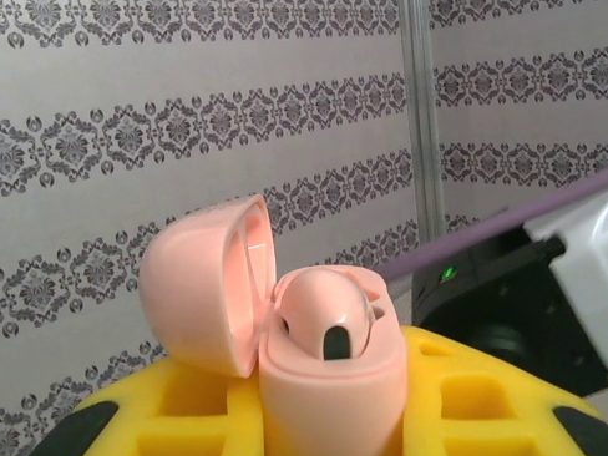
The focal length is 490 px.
Question: To bring the lid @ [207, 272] into the middle of the view after focusing on the pink earbud @ [327, 312], should I tell the operator to pan right or left?
Answer: left

Question: Was the camera aimed too far left to have the lid centred?
Answer: no

